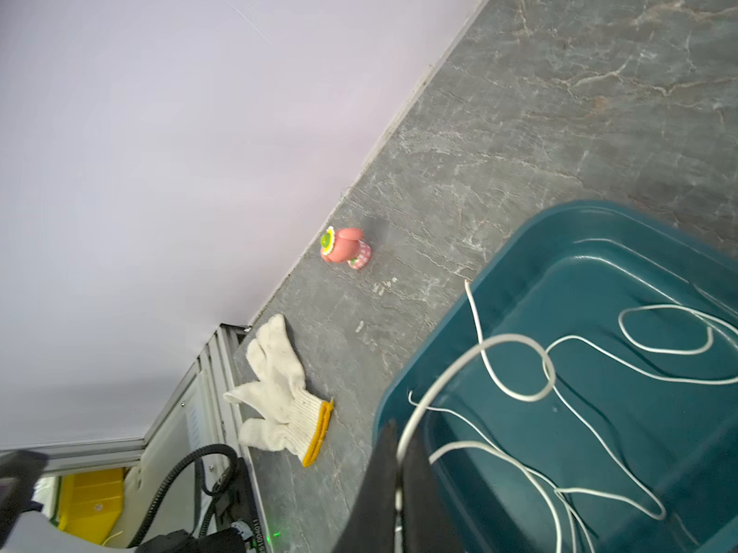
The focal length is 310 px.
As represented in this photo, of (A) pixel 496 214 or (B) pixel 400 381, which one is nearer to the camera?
(B) pixel 400 381

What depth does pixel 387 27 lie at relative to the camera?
1.353ft

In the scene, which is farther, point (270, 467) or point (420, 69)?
point (420, 69)

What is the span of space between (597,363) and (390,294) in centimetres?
20.7

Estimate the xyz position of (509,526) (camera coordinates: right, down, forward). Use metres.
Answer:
(0.104, 0.172, 0.225)

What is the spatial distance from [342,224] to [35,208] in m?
0.33

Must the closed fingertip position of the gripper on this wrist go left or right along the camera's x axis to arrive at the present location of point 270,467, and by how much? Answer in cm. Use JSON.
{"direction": "left", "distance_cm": 13.1}

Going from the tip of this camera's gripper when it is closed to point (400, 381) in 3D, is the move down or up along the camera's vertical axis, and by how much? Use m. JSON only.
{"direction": "down", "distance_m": 0.030}

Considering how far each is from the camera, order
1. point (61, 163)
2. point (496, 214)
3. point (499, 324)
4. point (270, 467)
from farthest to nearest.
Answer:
point (270, 467), point (61, 163), point (496, 214), point (499, 324)

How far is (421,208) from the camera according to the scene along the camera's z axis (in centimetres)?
36.3

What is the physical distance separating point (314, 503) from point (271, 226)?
35.5 centimetres

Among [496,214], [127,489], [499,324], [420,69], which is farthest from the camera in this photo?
[127,489]

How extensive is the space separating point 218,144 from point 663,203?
0.46 m

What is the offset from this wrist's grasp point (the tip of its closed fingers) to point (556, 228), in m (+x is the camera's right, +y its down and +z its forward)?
(0.128, -0.080, 0.115)

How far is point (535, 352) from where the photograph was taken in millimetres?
241

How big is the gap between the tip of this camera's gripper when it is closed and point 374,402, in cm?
25.3

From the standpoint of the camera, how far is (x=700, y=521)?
6.13 inches

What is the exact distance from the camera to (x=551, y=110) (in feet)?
0.94

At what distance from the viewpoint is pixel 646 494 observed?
180mm

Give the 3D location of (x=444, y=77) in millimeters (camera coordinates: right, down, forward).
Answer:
(101, -246, 393)

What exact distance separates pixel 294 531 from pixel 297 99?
0.49 m

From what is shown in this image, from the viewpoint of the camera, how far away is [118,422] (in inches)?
24.05

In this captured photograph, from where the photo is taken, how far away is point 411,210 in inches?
14.62

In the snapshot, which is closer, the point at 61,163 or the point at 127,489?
the point at 61,163

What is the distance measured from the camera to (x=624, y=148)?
23.6 centimetres

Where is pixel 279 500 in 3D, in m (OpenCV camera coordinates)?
(-0.105, 0.250, 0.391)

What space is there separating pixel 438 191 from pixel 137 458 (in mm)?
728
